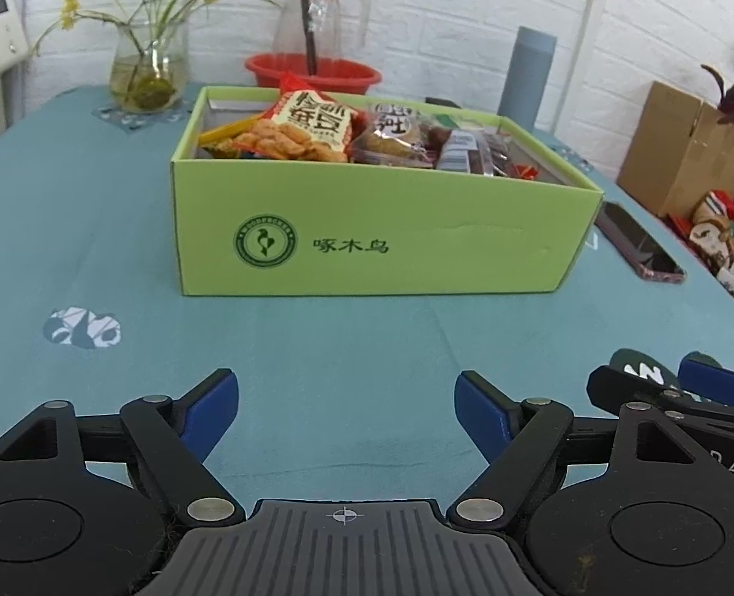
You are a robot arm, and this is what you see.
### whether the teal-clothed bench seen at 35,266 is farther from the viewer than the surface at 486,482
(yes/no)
yes

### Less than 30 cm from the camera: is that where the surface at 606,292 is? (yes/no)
no

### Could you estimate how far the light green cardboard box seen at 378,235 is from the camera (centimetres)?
27.0 cm, roughly.

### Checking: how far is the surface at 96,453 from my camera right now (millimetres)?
Its depth is about 82 mm.

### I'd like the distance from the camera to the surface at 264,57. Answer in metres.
0.575 m, roughly.

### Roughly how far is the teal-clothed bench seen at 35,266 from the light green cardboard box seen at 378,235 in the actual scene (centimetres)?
23.8 cm or so.

